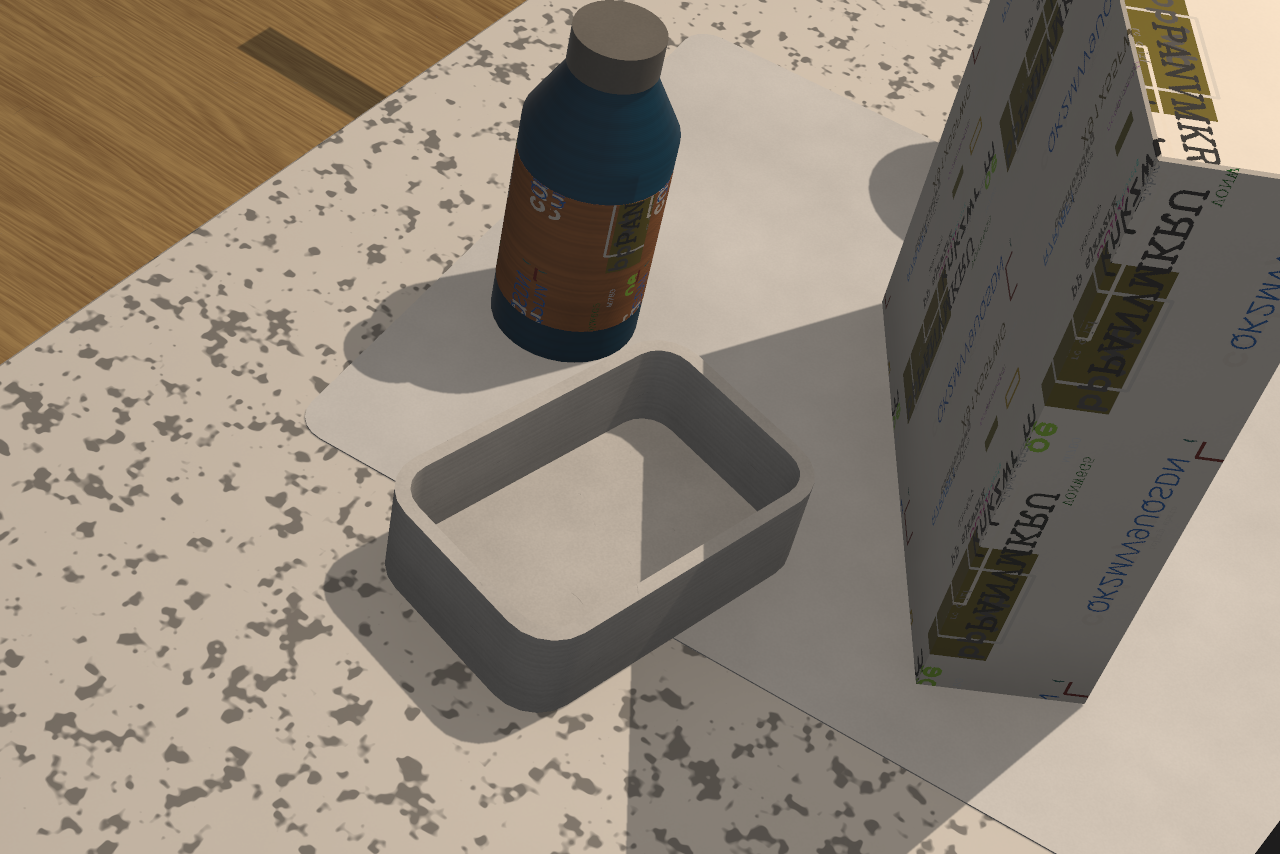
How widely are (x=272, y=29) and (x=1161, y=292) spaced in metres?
1.374

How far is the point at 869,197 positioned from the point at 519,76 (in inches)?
5.67

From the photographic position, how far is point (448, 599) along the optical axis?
23.30 inches

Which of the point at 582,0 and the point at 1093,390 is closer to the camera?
the point at 1093,390

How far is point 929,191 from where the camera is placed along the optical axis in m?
0.690

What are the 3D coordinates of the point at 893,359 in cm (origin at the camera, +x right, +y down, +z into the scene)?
(8.8, -2.4, 71.0)

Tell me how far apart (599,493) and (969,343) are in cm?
12.7

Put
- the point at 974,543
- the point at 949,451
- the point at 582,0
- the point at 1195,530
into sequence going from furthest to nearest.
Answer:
the point at 582,0 → the point at 1195,530 → the point at 949,451 → the point at 974,543

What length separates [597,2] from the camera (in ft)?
2.068

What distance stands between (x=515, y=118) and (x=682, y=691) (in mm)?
266

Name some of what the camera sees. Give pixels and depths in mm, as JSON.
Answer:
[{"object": "bottle", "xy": [588, 189], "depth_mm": 636}]

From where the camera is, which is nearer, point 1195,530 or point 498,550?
point 498,550

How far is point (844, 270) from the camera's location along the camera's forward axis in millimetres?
749

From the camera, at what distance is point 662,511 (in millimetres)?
650

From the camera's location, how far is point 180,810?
1.814 ft

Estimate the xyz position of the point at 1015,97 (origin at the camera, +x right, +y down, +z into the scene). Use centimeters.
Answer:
(11.0, -9.7, 59.9)

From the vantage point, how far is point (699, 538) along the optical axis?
64.5cm

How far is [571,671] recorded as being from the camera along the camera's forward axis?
58.4cm
